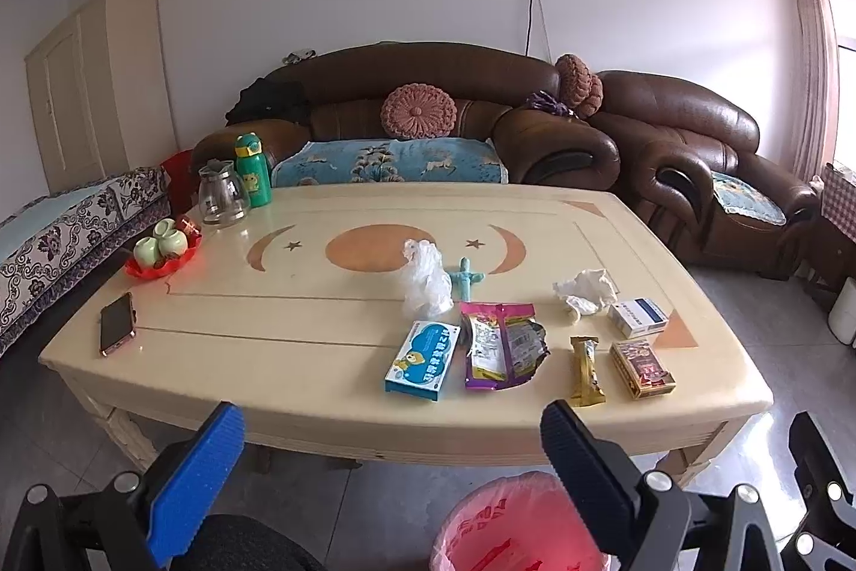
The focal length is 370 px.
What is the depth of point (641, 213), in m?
1.32
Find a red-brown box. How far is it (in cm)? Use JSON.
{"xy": [642, 369], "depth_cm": 37.8}
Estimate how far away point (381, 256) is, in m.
0.68
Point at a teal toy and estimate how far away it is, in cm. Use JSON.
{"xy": [465, 279], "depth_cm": 57.6}
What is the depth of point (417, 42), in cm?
170.1
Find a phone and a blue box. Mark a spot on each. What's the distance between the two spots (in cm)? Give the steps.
Phone: at (117, 323), depth: about 53.0 cm
Blue box: at (419, 359), depth: about 43.1 cm
Difference across the image: about 52.7 cm
Depth difference = 53.0 - 43.1 = 9.9 cm
Distance = sqrt(difference across the image^2 + depth difference^2) = sqrt(52.7^2 + 9.9^2) = 53.6 cm
